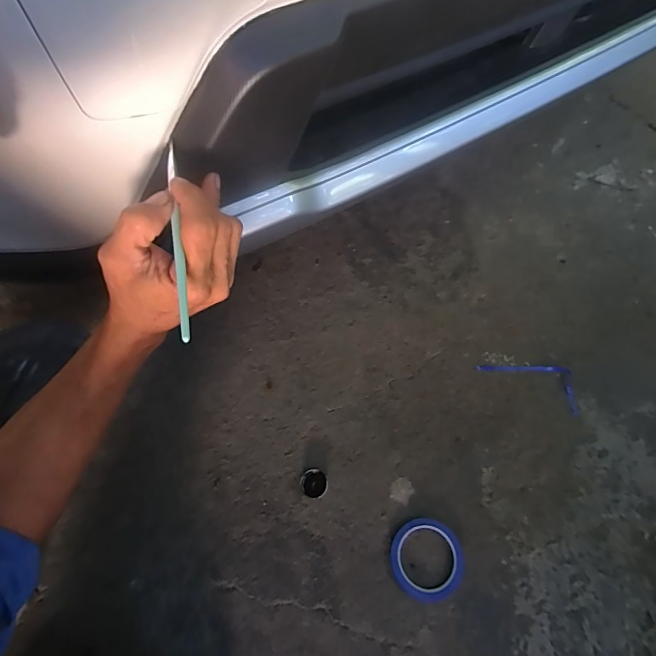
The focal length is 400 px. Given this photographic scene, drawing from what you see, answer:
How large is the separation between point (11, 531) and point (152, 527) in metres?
0.308

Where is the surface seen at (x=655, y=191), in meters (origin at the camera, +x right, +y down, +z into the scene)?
(0.719, -0.300, 0.867)

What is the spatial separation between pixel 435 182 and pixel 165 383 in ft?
2.219

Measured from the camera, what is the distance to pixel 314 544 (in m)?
0.569

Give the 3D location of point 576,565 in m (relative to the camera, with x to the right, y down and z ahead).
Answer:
(0.355, 0.339, 0.564)

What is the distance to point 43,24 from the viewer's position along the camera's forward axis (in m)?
0.207

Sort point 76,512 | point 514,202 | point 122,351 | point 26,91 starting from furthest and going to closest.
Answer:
point 514,202 → point 76,512 → point 122,351 → point 26,91

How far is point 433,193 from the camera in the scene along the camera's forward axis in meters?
0.847

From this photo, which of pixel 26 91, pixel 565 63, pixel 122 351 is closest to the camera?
pixel 26 91

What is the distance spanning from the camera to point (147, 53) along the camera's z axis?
230 mm

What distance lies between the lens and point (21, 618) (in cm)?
52.7

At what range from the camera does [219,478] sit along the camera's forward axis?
23.77 inches

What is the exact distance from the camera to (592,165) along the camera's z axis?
0.902 metres

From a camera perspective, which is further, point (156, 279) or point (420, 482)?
point (420, 482)

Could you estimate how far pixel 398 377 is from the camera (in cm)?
68.3

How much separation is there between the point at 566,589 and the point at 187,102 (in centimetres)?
72.7

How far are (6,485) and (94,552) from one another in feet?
1.135

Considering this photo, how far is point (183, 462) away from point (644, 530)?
69.9 cm

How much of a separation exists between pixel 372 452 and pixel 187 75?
1.782 ft

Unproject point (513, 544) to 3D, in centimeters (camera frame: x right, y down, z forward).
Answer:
(26.8, 31.5, 57.3)

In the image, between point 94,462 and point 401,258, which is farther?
point 401,258

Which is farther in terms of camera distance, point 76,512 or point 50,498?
point 76,512

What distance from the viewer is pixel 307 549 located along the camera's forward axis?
1.855 ft
